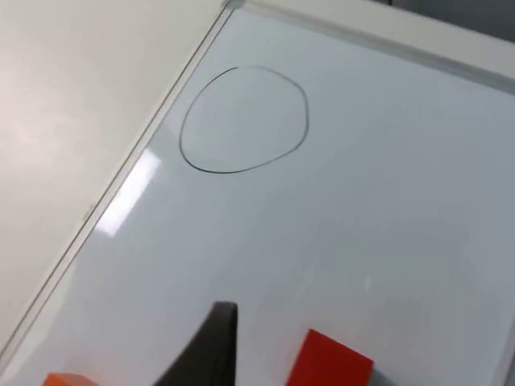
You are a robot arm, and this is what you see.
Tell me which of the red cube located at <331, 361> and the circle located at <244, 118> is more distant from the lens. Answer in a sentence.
When the red cube located at <331, 361> and the circle located at <244, 118> are compared by camera distance, the farther is the circle.
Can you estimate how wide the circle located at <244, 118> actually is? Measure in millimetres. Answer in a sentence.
Width-wise, the circle located at <244, 118> comes in at 127 mm.
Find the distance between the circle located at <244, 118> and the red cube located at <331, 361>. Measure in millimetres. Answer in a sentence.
The distance from the circle located at <244, 118> to the red cube located at <331, 361> is 249 mm.
